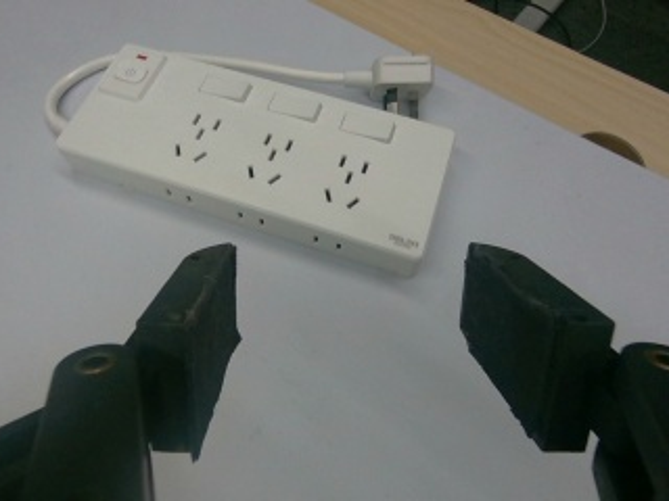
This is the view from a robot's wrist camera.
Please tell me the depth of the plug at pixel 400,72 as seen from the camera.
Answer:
Approx. 0.266 metres
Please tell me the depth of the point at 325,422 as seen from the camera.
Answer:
Approx. 0.211 metres
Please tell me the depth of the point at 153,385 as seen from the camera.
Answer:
Approx. 0.069 metres
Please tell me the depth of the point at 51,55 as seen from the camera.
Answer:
Approx. 0.304 metres
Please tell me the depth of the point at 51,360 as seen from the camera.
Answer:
Approx. 0.217 metres
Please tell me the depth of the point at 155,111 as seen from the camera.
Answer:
Approx. 0.257 metres
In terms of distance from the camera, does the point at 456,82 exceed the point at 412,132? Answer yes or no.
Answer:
Yes
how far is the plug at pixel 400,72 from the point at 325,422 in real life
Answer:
Approx. 0.197 metres
